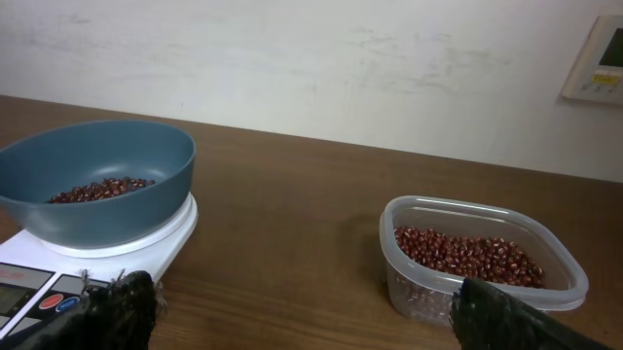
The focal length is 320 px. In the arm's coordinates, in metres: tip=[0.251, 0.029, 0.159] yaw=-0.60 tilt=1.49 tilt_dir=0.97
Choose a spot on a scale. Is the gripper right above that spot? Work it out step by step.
Scale: at (42, 265)
Spot straight below the gripper: below the picture
Gap right in the picture ≈ -0.227 m
Gap up in the picture ≈ 0.135 m
Picture right, in the arm's axes = (cos(yaw), sin(yaw)) = (cos(-0.60), sin(-0.60)) = (0.825, -0.565)
Picture up, in the arm's axes = (-sin(yaw), cos(yaw)) = (0.565, 0.825)
Move = gap right × picture right + gap up × picture up = -0.227 × (0.825, -0.565) + 0.135 × (0.565, 0.825) = (-0.111, 0.240) m
Goal = tip + move = (0.251, 0.029) + (-0.111, 0.240) = (0.140, 0.269) m
Distance to move = √((-0.111)² + 0.240²) = 0.264 m
Lined up (within 0.02 m)? 0.264 ≥ 0.02, so no
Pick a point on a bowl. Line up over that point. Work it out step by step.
Bowl: at (65, 158)
Spot straight below the gripper: below the picture
Gap right in the picture ≈ -0.259 m
Gap up in the picture ≈ 0.236 m
Picture right, in the arm's axes = (cos(yaw), sin(yaw)) = (cos(-0.60), sin(-0.60)) = (0.825, -0.565)
Picture up, in the arm's axes = (-sin(yaw), cos(yaw)) = (0.565, 0.825)
Move = gap right × picture right + gap up × picture up = -0.259 × (0.825, -0.565) + 0.236 × (0.565, 0.825) = (-0.080, 0.341) m
Goal = tip + move = (0.251, 0.029) + (-0.080, 0.341) = (0.171, 0.370) m
Distance to move = √((-0.080)² + 0.341²) = 0.350 m
Lined up before moving (within 0.02 m)? 0.350 ≥ 0.02, so no
